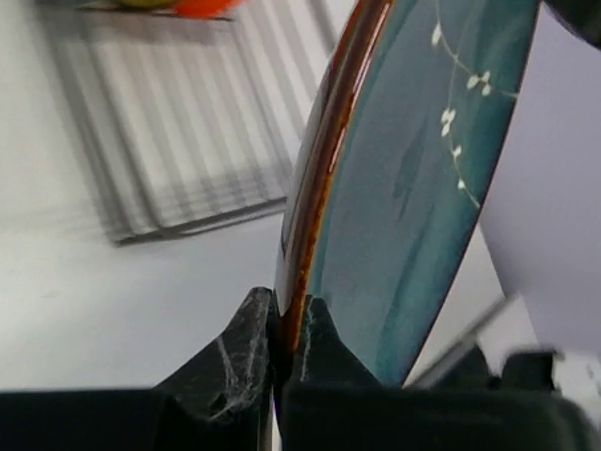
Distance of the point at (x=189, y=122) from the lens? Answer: 49.6cm
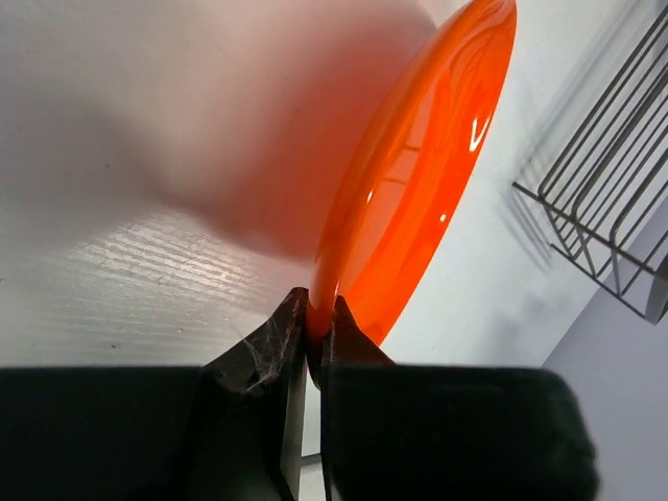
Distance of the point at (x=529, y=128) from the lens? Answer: 27.8cm
